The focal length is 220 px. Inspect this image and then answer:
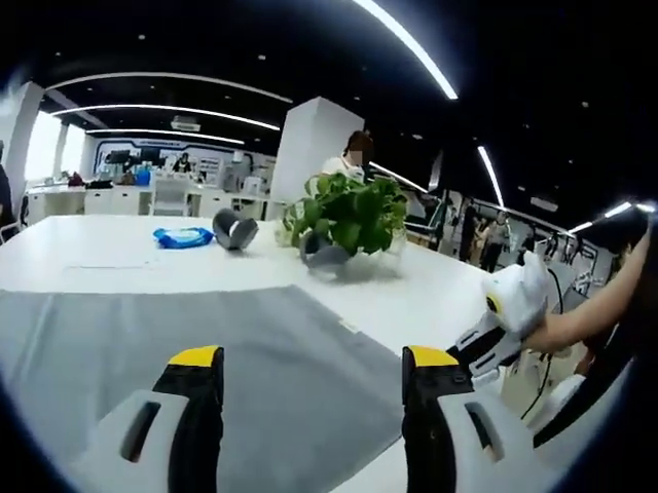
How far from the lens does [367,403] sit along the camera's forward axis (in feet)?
0.625

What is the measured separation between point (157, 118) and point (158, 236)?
21.923 feet

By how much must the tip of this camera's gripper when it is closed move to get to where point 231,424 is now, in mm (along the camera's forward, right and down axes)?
(7, -76, 101)

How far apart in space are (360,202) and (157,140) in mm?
6946

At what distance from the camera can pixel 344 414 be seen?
0.565ft

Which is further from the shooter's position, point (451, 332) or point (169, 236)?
point (169, 236)

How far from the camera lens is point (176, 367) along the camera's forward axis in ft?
0.235

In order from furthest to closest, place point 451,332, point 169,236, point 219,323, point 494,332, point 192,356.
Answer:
point 169,236, point 451,332, point 219,323, point 494,332, point 192,356

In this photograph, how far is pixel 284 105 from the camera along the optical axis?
12.134 feet

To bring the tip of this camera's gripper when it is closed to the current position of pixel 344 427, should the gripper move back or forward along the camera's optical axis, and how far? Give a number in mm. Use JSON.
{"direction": "forward", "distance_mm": 31}

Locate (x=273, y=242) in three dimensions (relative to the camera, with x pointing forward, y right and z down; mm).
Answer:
(766, -172, -26)

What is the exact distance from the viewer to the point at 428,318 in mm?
414

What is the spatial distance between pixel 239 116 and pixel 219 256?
512.4cm

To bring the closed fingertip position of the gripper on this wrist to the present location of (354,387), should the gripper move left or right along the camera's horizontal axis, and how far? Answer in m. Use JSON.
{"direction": "right", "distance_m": 0.039}

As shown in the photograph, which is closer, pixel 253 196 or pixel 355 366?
pixel 355 366

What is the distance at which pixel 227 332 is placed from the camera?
25.9 cm

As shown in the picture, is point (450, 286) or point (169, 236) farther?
point (450, 286)

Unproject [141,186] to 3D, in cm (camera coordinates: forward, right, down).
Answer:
(220.4, -257.0, -90.7)

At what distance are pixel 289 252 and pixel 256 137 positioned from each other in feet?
20.353

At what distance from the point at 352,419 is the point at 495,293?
0.192 m

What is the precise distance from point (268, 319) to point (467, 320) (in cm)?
45.5

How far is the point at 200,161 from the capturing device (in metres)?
5.284

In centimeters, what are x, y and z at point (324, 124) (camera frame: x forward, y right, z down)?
(315.3, 3.6, -205.1)

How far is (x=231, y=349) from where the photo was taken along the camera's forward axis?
0.756ft

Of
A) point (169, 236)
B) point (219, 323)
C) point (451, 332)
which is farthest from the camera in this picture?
point (169, 236)

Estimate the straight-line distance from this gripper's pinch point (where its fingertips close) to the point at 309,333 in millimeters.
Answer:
196

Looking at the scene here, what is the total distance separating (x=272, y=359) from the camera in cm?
23.3
